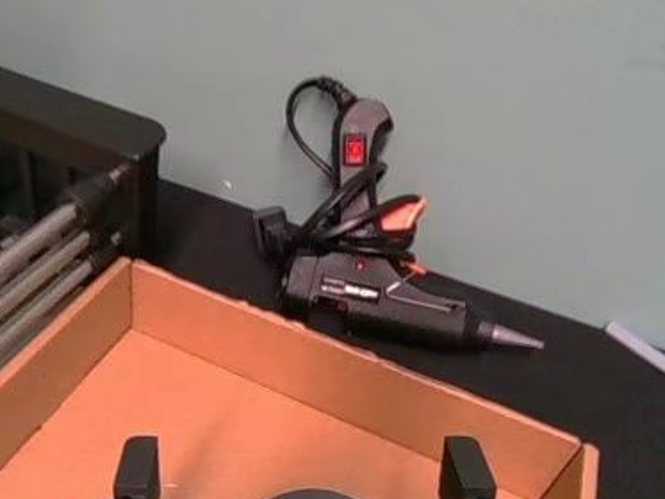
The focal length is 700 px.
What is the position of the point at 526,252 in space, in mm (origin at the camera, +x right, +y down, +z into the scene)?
(97, 1, 363)

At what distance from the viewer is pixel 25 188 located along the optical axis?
311mm

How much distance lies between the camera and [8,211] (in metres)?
0.334

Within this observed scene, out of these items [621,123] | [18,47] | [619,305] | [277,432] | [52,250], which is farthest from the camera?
[18,47]

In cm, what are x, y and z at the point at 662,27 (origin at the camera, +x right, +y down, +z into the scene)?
(13.0, -8.8, 28.6)

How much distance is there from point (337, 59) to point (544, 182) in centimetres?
11.4

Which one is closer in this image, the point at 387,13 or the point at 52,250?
the point at 52,250

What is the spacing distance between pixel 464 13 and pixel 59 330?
0.214m

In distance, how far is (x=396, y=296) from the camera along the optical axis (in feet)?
1.081

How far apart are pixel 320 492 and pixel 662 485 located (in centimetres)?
15.5

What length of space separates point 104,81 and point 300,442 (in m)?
0.244

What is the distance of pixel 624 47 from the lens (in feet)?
0.964

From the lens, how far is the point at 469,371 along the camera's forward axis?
0.335 meters

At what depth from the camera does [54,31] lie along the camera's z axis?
1.296 ft

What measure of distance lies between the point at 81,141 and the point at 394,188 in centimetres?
16.1

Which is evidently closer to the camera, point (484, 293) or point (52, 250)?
point (52, 250)

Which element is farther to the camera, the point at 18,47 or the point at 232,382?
the point at 18,47

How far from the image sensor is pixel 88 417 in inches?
10.77

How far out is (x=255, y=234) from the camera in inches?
14.54

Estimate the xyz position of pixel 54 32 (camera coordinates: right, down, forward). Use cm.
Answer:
(-16.2, -12.6, 39.6)

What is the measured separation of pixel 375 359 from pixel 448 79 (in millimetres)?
136

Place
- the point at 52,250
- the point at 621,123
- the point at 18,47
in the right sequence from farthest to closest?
1. the point at 18,47
2. the point at 621,123
3. the point at 52,250

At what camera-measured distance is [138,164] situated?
0.278 m
